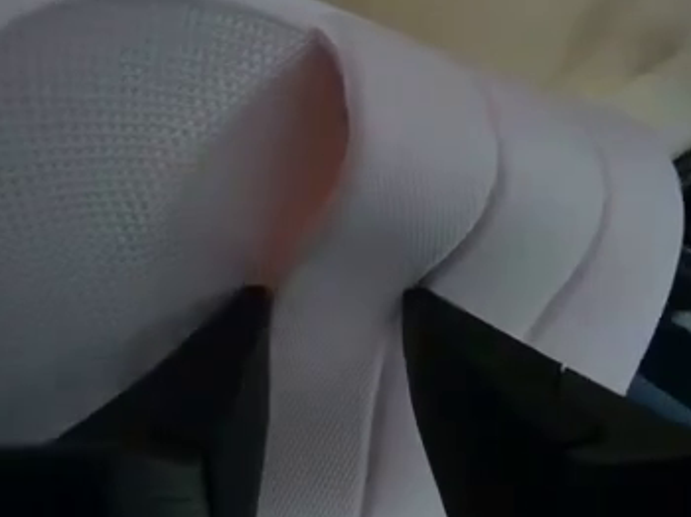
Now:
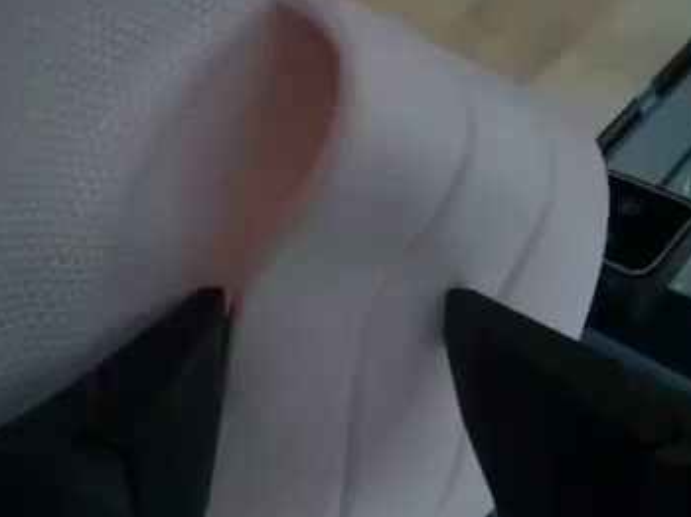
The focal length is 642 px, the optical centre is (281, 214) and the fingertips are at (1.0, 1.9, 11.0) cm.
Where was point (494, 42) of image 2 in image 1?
[617, 29]
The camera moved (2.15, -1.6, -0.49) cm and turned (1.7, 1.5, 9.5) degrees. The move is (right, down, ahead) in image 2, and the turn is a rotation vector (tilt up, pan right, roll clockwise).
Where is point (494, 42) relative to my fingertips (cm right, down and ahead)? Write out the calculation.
In image 1: (617, 29)
Lens distortion: small
With the camera's turn undone = (617, 29) rotated by (-1.7, -1.5, -9.5) degrees = (560, 1)
Parallax in x = 560 − 494 = 66 px
Pixels from centre = 560 − 281 = 279 px
Depth = (focal length × move right − pixels from centre × move ahead) / parallax = (642 × 2.15 − 279 × (-0.49)) / 66 = (1380.3 − (-136.71)) / 66 = 1517.01 / 66 = 23.0 cm
Right of the camera = (x − centre x) × depth / focal length = (494 − 281) × 23.0 / 642 = 7.6 cm
Down from the camera = (y − centre y) × depth / focal length = (42 − 214) × 23.0 / 642 = -6.2 cm
Offset = (right, down, depth) − fingertips = (7.6, -6.2, 23.0) − (1.0, 1.9, 11.0) = (6.6, -8.1, 12.0) cm
Between the fingers? no
